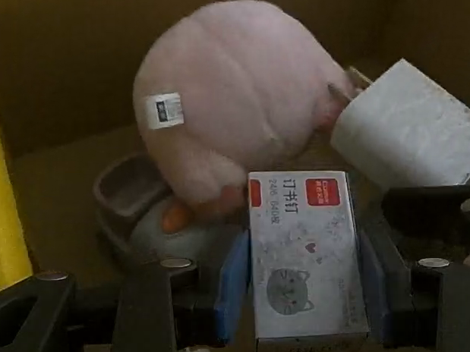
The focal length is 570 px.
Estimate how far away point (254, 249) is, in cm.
14.6
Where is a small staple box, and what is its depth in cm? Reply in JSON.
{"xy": [305, 257], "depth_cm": 14.6}
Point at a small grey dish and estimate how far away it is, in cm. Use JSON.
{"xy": [127, 193], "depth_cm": 22.0}
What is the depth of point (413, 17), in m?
0.322
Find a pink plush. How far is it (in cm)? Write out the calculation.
Position in the image: (236, 105)
Edge pixels: (154, 162), (308, 30)
Apparent size = √((308 - 154)² + (162 - 30)²) = 203 px
True size ≈ 7.7 cm
Depth = focal length × true size / apparent size = 570 × 7.7 / 203 = 21.6 cm
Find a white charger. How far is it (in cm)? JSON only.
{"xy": [414, 136], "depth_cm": 19.7}
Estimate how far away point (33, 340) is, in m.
0.069
